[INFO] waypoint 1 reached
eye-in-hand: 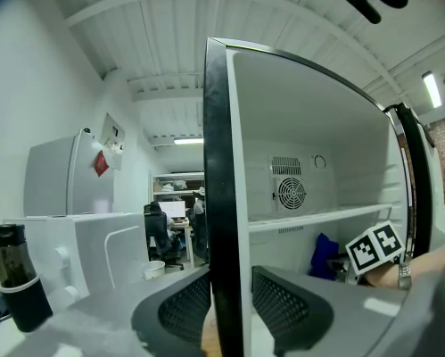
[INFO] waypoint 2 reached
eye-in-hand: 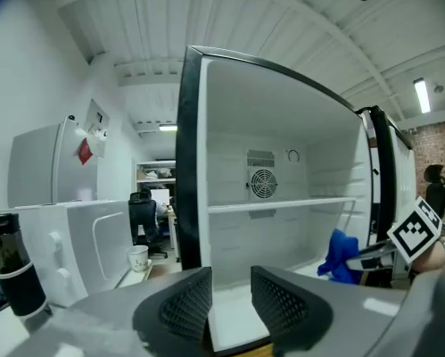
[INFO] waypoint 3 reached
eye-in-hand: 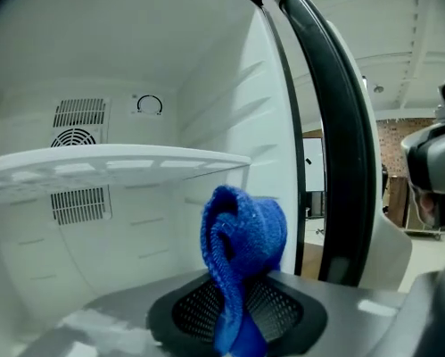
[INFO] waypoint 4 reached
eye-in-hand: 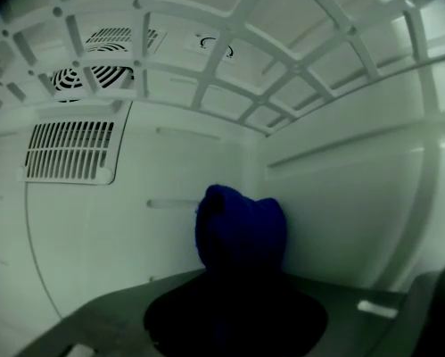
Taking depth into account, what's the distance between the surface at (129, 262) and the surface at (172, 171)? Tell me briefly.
About 0.08 m, straight-line.

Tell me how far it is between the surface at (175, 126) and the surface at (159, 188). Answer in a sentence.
I get 0.05 m.

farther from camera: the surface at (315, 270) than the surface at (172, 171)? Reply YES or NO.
NO

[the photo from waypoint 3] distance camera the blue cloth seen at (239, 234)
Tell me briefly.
0.08 m.

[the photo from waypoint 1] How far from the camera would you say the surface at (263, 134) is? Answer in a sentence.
The depth is 0.31 m.

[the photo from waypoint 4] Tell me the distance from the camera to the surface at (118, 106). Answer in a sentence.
The surface at (118, 106) sits about 0.09 m away.

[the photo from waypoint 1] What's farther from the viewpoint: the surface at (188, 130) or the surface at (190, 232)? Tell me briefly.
Probably the surface at (188, 130).

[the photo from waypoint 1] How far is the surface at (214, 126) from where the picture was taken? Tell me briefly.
0.10 m from the camera.

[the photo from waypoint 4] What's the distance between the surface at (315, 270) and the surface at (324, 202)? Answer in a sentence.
That's roughly 0.04 m.

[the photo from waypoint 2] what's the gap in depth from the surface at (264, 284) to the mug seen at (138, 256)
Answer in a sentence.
My estimate is 0.28 m.

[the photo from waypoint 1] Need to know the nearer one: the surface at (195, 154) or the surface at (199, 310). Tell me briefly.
Closer: the surface at (199, 310)

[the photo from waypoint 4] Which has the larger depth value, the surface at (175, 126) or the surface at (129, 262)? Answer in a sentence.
The surface at (175, 126), it's more distant.

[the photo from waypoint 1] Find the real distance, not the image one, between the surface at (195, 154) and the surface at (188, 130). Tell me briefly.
approx 0.76 m

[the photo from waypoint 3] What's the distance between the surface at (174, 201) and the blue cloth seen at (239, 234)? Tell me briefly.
About 0.19 m apart.

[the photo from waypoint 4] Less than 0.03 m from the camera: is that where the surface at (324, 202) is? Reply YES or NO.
NO

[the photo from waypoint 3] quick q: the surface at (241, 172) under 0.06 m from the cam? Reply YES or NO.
NO

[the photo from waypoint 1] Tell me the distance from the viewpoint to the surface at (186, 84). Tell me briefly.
Close to 1.98 m.

